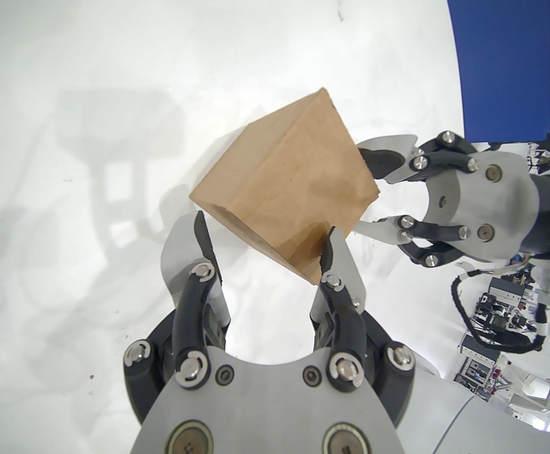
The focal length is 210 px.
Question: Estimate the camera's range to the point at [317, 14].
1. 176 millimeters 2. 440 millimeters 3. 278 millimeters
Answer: 1

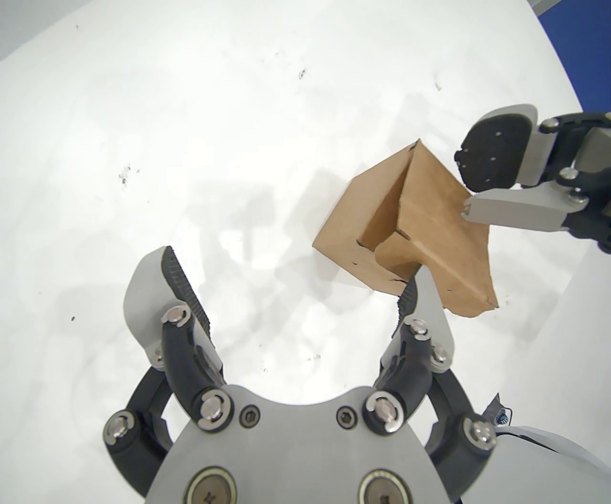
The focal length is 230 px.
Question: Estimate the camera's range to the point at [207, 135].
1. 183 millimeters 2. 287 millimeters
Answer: 1

